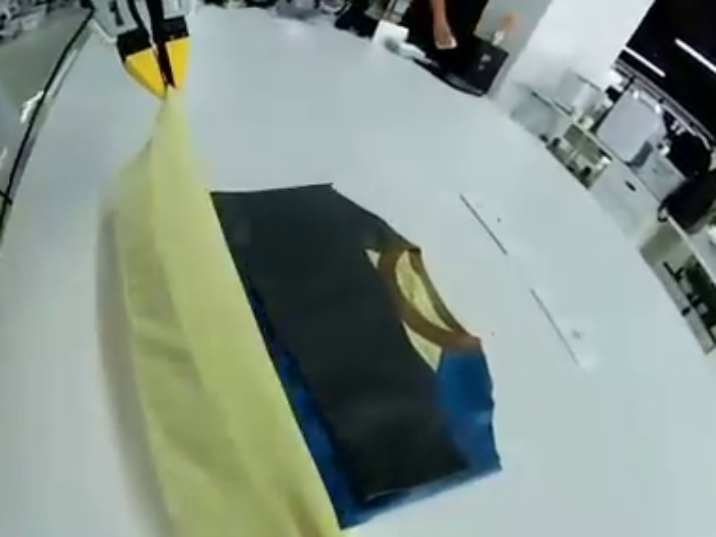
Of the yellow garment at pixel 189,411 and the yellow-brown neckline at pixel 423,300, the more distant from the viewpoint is the yellow-brown neckline.
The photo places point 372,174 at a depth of 523 millimeters.
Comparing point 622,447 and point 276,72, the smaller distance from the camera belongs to point 622,447.
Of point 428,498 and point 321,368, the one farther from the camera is point 321,368.
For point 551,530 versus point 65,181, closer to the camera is point 551,530.
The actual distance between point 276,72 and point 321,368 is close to 666 millimeters.
